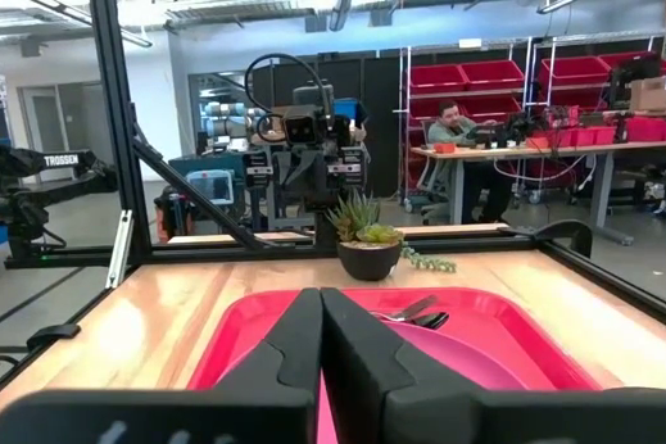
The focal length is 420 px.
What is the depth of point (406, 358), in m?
0.067
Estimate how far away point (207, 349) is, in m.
0.432
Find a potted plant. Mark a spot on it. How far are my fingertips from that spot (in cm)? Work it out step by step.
Where the fingertips would meet: pixel (317, 304), depth ≈ 10.9 cm
Potted plant: pixel (372, 245), depth ≈ 61.0 cm
Forward = object depth − fingertip depth = 61.0 − 10.9 = 50.1 cm
Right of the fingertips ≈ 13.1 cm
Down from the fingertips ≈ -0.1 cm
Distance = √(forward² + right² + down²) = √(50.1² + 13.1² + (-0.1)²) = 51.8 cm
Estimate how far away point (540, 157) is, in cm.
315.7
